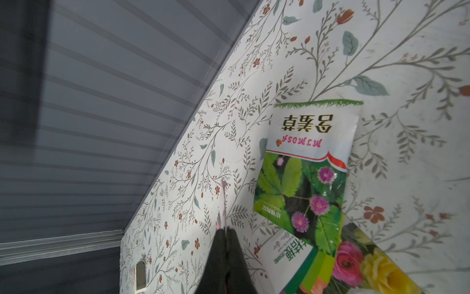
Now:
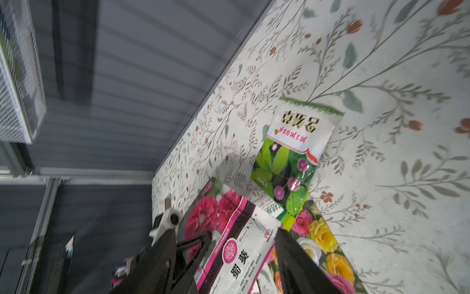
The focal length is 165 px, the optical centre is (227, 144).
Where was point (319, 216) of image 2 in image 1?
[372, 246]
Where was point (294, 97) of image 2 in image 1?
[292, 100]
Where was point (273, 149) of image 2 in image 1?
[279, 164]
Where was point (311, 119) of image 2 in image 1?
[321, 117]
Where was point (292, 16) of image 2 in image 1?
[272, 27]
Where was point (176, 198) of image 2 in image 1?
[153, 260]
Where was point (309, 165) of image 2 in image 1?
[336, 173]
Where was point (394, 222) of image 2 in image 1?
out of view
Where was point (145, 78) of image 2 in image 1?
[110, 109]
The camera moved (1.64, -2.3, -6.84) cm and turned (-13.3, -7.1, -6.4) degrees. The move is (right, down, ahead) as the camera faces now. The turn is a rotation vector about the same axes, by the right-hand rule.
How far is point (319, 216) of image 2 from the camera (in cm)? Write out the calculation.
In image 1: (372, 246)
Lens distortion: small, but non-square pixels can throw off triangulation
Depth ≈ 21.1 cm
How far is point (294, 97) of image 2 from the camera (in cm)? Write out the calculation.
In image 1: (292, 100)
Lens distortion: small
Corrected for the turn = (292, 100) rotated by (13.3, 7.1, 6.4) degrees = (332, 61)
Disparity in x = 332 − 294 = 38 px
Pixels from centre = 332 − 227 = 105 px
Depth = (focal length × move right − pixels from centre × move ahead) / disparity = (165 × 1.64 − 105 × (-6.84)) / 38 = (270.6 − (-718.2)) / 38 = 988.8 / 38 = 26.0 cm
